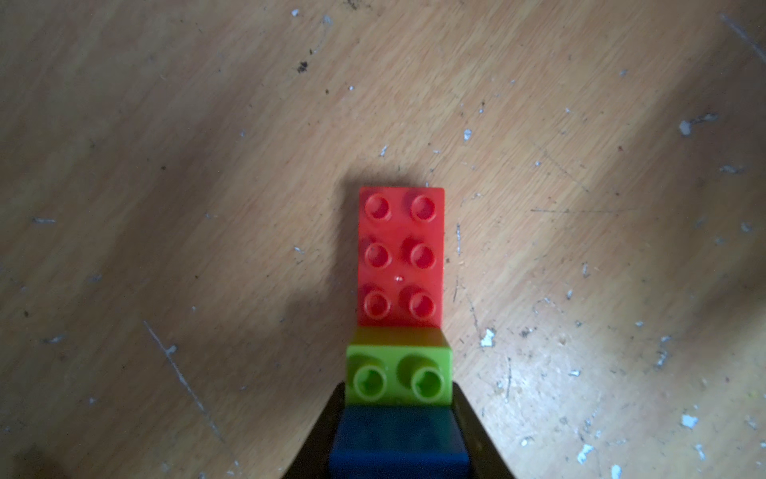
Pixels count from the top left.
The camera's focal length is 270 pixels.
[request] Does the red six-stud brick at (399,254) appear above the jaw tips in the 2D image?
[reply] yes
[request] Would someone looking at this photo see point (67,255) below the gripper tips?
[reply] no
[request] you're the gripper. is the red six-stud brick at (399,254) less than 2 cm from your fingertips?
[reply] no
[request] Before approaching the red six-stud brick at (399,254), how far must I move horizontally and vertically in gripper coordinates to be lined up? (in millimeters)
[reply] right by 3; up by 41
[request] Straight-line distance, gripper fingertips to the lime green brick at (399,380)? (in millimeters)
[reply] 20
